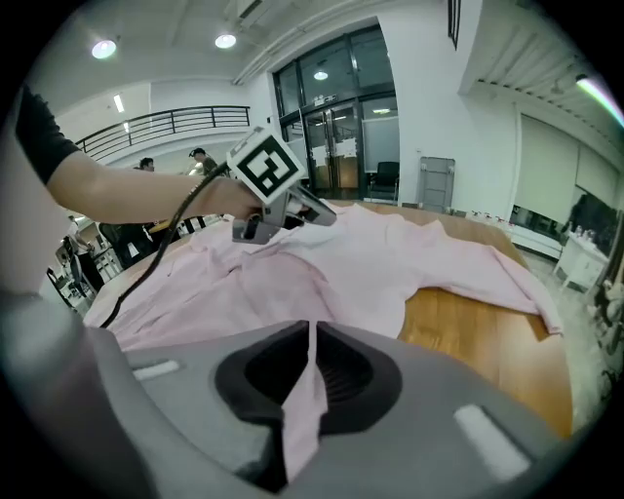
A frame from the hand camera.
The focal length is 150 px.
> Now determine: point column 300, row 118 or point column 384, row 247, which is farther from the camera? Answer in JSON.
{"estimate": "point column 300, row 118"}
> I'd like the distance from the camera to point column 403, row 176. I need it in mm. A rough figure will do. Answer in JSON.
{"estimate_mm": 2557}
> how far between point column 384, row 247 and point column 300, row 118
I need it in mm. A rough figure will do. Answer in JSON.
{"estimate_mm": 4901}
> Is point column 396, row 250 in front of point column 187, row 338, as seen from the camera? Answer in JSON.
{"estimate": false}
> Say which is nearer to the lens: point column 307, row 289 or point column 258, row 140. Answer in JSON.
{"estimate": "point column 258, row 140"}
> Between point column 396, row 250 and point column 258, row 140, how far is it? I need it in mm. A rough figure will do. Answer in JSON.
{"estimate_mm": 246}
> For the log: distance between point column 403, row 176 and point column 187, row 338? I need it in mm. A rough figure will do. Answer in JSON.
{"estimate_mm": 3528}
